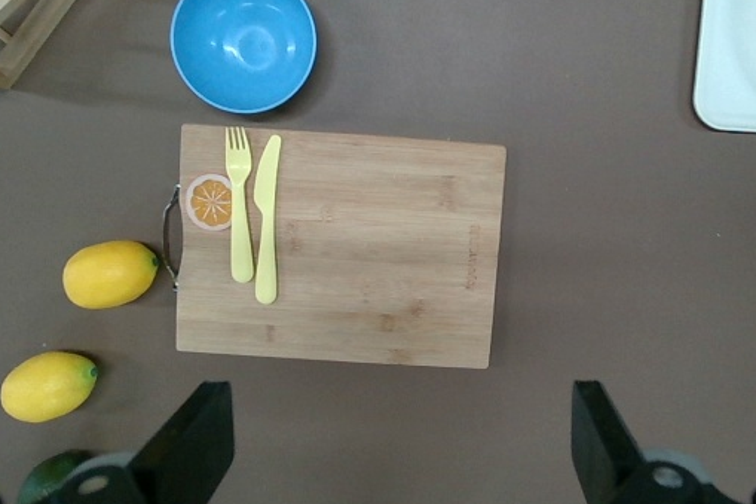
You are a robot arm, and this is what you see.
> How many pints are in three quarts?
There are six pints in three quarts.
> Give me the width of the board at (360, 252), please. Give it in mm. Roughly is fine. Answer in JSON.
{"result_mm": 237}
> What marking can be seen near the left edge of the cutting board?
There is a round orange citrus slice design near the left edge.
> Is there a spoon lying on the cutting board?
No, there isn't.
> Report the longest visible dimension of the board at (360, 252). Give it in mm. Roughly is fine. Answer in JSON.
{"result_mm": 342}
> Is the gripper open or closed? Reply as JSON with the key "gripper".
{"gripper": "open"}
